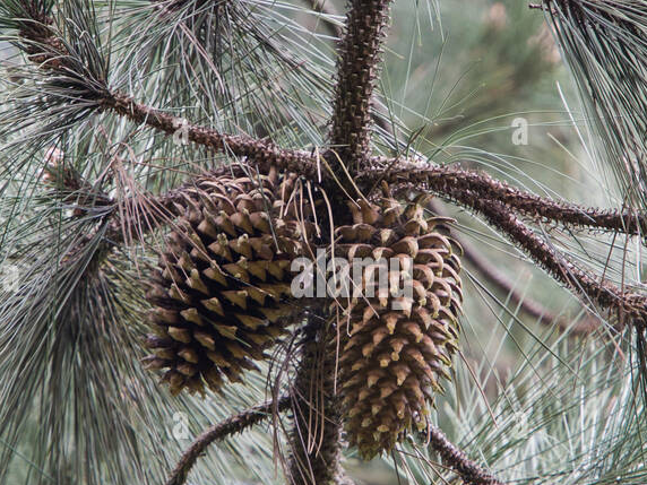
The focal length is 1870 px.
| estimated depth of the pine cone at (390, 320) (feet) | 5 |
